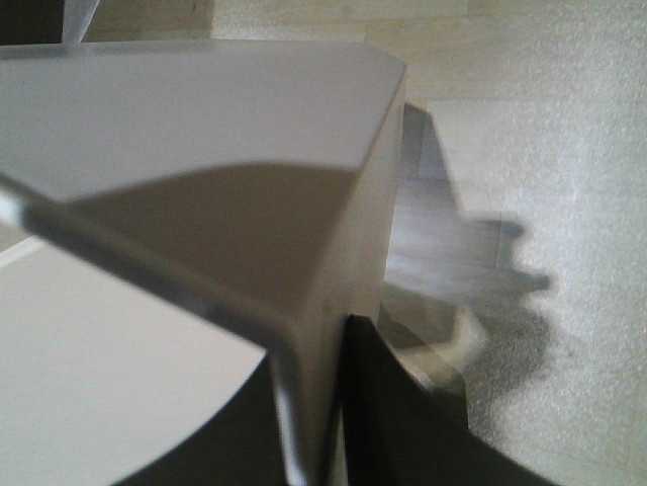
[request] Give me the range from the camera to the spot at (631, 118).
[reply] ~27.5 in
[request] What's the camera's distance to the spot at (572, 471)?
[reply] ~28.0 in
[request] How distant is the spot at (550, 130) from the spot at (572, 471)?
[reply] ~19.1 in
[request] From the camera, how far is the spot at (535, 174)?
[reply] ~29.3 in
